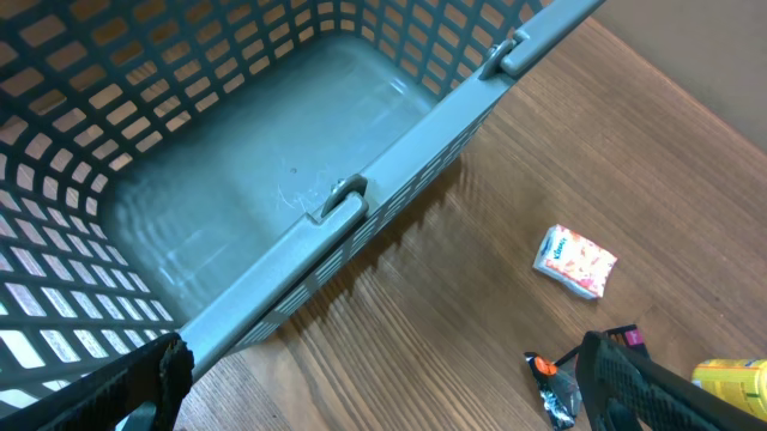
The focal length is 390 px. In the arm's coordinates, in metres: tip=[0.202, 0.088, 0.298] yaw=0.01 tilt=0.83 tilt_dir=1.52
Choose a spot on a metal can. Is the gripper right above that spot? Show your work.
Metal can: at (731, 377)
Where the gripper would land: (360, 364)
Error right in the image ≈ 0.342 m
Error up in the image ≈ -0.009 m
Image right, in the arm's axes = (cos(yaw), sin(yaw)) = (cos(0.01), sin(0.01)) = (1.000, 0.010)
Image up, in the arm's axes = (-sin(yaw), cos(yaw)) = (-0.010, 1.000)
Move = error right · image right + error up · image up = 0.342 · (1.000, 0.010) + (-0.009) · (-0.010, 1.000) = (0.342, -0.006) m
New position = tip + move = (0.202, 0.088) + (0.342, -0.006) = (0.544, 0.082) m
Length of the move = √(0.342² + (-0.006)²) = 0.342 m
Lined up (within 0.02 m)? 0.342 ≥ 0.02, so no
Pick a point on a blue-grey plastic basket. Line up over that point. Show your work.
Blue-grey plastic basket: at (230, 129)
Where the gripper would land: (360, 364)
Error right in the image ≈ -0.152 m
Error up in the image ≈ 0.242 m
Image right, in the arm's axes = (cos(yaw), sin(yaw)) = (cos(0.01), sin(0.01)) = (1.000, 0.010)
Image up, in the arm's axes = (-sin(yaw), cos(yaw)) = (-0.010, 1.000)
Move = error right · image right + error up · image up = -0.152 · (1.000, 0.010) + 0.242 · (-0.010, 1.000) = (-0.154, 0.240) m
New position = tip + move = (0.202, 0.088) + (-0.154, 0.240) = (0.048, 0.328) m
Length of the move = √((-0.154)² + 0.240²) = 0.285 m
Already lined up (within 0.02 m)? 0.285 ≥ 0.02, so no
